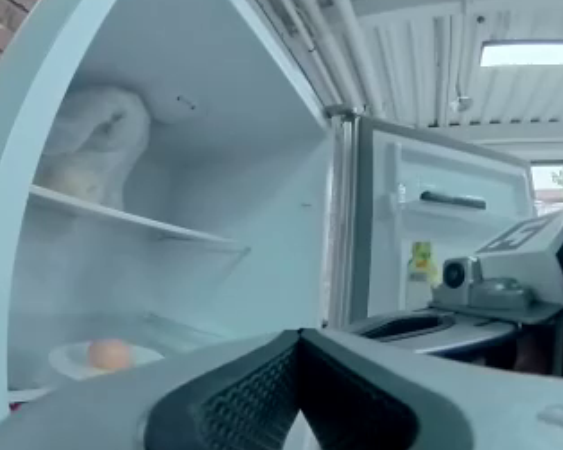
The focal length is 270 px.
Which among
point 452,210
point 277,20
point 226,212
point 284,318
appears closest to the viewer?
point 452,210

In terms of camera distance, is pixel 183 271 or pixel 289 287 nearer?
pixel 289 287

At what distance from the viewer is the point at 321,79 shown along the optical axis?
1840mm

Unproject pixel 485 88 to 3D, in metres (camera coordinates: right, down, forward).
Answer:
(1.983, -1.317, 2.021)

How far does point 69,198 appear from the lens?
240 mm

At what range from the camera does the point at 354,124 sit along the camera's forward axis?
1.606 feet

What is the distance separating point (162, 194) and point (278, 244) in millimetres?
336

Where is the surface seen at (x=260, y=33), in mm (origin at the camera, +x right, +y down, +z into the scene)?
(-29, -231, 281)

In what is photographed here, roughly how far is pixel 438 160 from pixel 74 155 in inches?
24.35

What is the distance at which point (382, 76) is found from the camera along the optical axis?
7.104 feet

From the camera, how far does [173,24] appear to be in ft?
0.838

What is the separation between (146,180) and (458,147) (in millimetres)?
696

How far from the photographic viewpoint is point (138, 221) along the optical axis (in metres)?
0.318

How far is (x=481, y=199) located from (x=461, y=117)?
2.984 meters

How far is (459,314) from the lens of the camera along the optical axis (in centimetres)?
15.1

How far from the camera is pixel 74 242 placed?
1.582 ft

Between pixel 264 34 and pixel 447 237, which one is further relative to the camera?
pixel 447 237

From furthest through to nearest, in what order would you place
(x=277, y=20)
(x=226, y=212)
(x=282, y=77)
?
(x=277, y=20)
(x=226, y=212)
(x=282, y=77)

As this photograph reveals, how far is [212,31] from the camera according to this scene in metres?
0.269

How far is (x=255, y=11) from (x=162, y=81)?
0.580ft

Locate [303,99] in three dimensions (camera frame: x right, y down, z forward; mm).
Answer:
(34, -200, 401)

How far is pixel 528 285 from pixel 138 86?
507 mm

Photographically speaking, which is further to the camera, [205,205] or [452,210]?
[205,205]
